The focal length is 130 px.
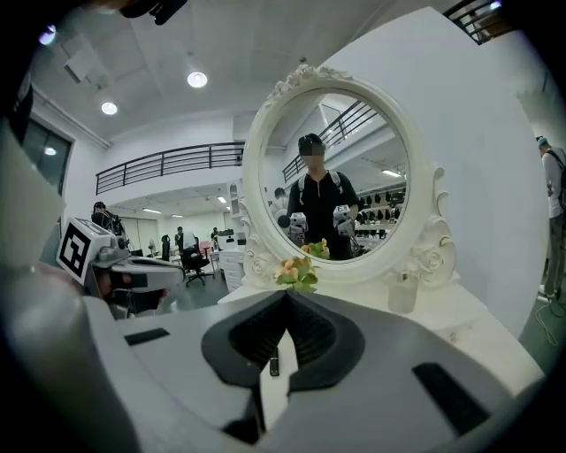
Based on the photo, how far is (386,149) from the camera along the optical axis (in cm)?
205.3

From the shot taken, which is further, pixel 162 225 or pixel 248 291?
pixel 162 225

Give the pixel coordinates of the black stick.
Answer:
[273, 361]

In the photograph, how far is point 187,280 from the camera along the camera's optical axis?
2572 mm

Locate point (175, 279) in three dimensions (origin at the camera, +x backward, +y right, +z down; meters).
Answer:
(-0.151, -0.158, 0.077)

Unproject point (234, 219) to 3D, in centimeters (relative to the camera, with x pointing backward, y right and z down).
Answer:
(-222.6, -89.7, -8.7)

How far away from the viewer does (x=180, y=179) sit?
299.8cm

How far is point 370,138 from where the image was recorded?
7.099 feet

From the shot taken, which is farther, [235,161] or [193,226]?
[193,226]

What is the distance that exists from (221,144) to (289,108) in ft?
13.209

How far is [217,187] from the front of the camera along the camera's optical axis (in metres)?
3.439

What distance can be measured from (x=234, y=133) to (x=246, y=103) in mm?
1031

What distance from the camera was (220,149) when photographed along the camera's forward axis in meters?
3.378

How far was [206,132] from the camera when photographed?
327.2cm

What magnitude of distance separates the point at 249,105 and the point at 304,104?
186.28 inches

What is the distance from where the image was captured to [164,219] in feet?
12.696

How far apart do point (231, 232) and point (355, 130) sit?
135.77 inches

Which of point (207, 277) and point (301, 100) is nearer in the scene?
point (301, 100)
